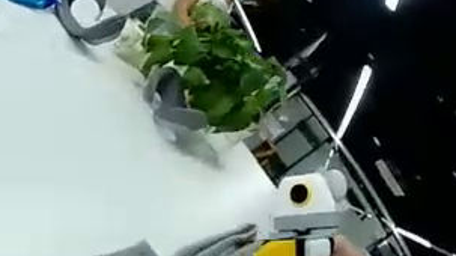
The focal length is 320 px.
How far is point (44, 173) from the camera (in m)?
0.256
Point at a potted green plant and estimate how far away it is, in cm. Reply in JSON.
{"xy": [234, 85], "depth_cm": 68.8}
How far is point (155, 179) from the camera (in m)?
0.457
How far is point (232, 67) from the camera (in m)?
0.679
